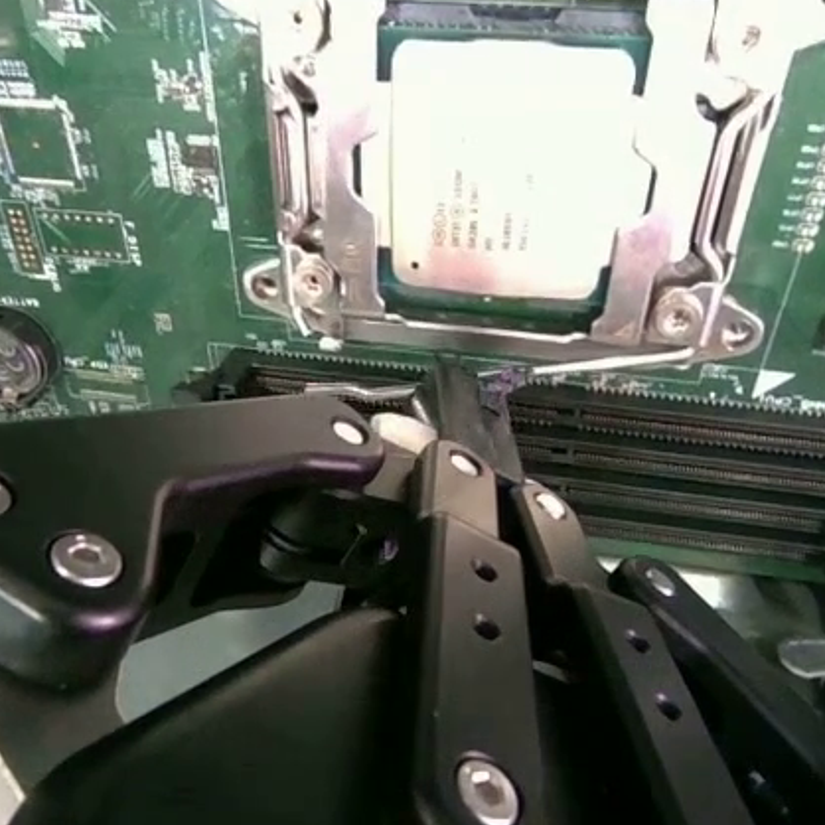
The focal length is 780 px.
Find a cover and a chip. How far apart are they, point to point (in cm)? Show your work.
Cover: at (666, 210), depth ≈ 13.1 cm
Chip: at (508, 168), depth ≈ 13.1 cm
Offset across the image ≈ 2.7 cm
Depth offset = 13.1 − 13.1 = 0.0 cm
Distance = √(offset across the image² + depth offset²) = √(2.7² + 0.0²) = 2.7 cm
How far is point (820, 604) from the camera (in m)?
0.185
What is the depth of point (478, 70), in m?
0.123
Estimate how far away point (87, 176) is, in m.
0.156
